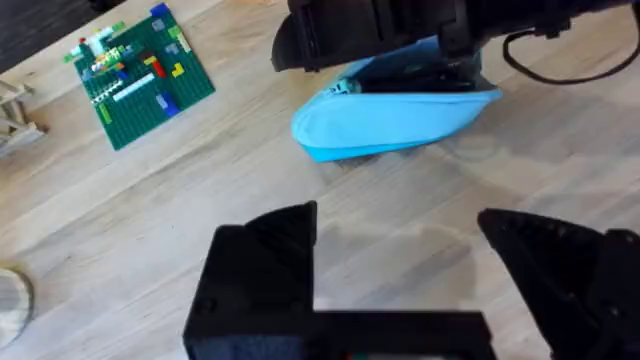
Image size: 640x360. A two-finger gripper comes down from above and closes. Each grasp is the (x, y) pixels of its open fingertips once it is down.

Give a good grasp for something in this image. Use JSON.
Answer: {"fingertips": [[512, 81], [519, 58]]}

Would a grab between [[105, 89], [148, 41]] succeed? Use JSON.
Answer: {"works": true}

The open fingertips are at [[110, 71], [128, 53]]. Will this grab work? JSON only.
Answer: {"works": false, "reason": "too_narrow"}

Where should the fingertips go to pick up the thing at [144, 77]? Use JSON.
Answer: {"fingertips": [[103, 88], [147, 40]]}

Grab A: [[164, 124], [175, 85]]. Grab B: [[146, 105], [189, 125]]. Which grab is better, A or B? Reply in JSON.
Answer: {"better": "A", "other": "slips"}

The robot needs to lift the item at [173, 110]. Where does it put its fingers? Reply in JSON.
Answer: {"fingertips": [[156, 114], [182, 98]]}

